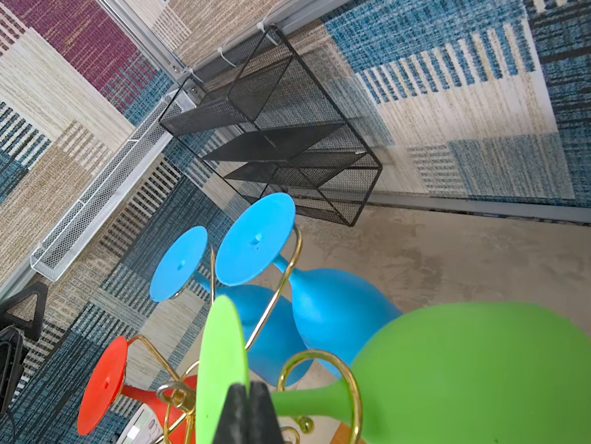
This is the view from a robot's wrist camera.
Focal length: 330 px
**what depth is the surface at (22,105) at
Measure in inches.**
23 in

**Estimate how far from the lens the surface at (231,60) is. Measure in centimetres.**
56 cm

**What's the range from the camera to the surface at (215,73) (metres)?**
0.62 m

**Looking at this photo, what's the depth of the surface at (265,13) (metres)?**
0.50 m

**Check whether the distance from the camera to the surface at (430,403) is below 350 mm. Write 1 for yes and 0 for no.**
1

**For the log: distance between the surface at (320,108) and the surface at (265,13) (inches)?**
7 in

